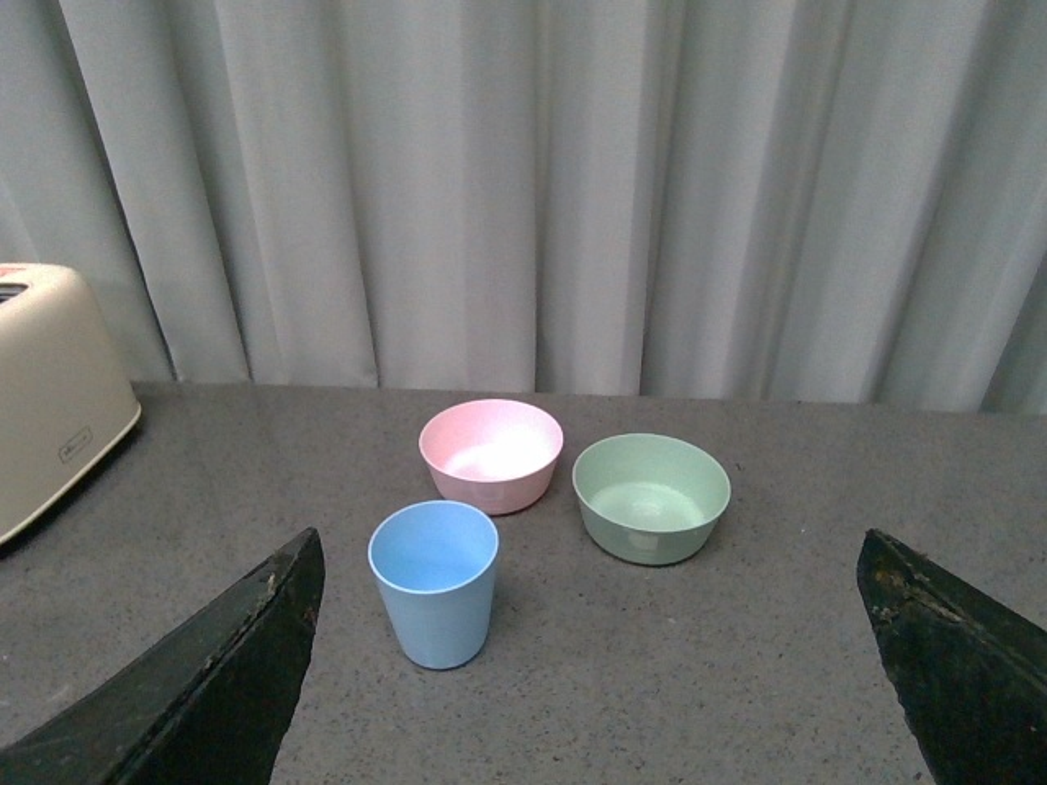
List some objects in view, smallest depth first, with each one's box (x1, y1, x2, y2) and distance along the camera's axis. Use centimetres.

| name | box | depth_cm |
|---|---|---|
| blue cup | [368, 500, 499, 669] | 43.2 |
| cream toaster | [0, 263, 141, 545] | 53.5 |
| green bowl | [573, 433, 731, 566] | 54.2 |
| pink bowl | [419, 399, 563, 515] | 59.1 |
| gray curtain | [0, 0, 1047, 412] | 63.4 |

